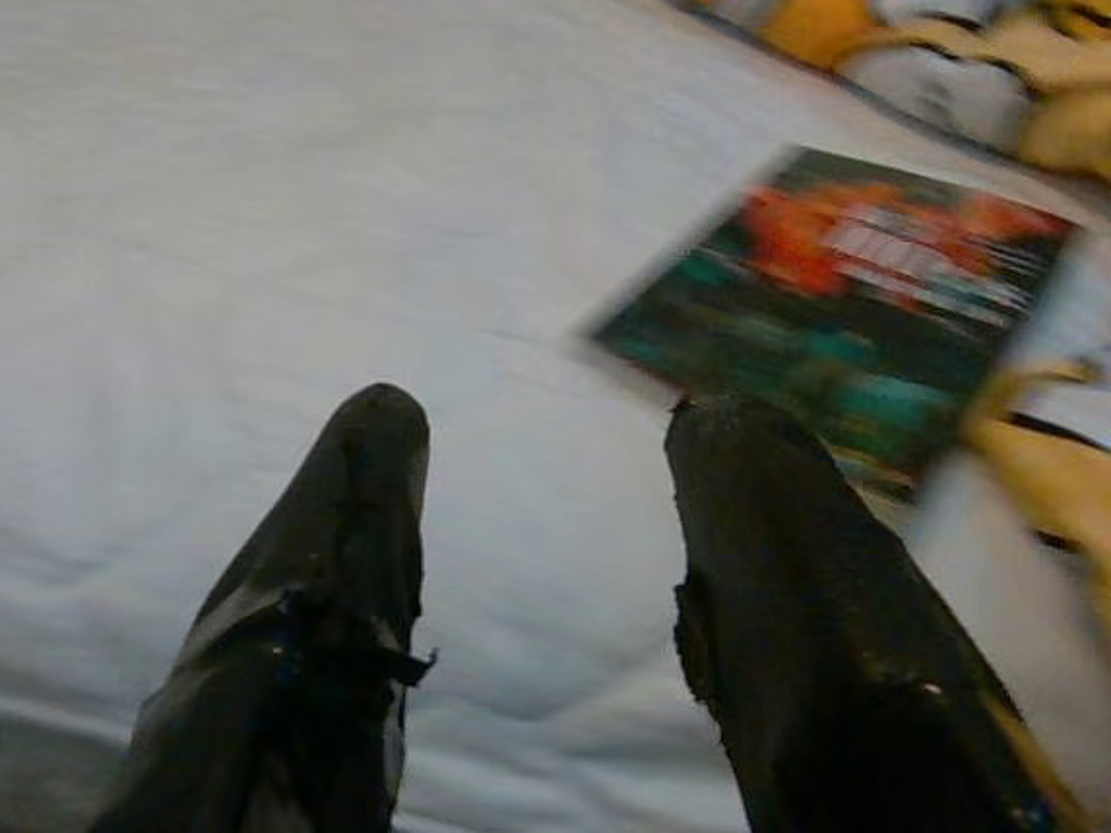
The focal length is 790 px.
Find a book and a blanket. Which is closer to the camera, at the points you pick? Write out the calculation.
Book: at (859, 291), depth ≈ 35.3 cm
Blanket: at (962, 10), depth ≈ 45.5 cm
Compare the depths: 35.3 < 45.5
Answer: book
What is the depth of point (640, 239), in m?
0.409
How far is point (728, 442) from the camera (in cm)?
8.3
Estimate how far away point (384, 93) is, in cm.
53.9
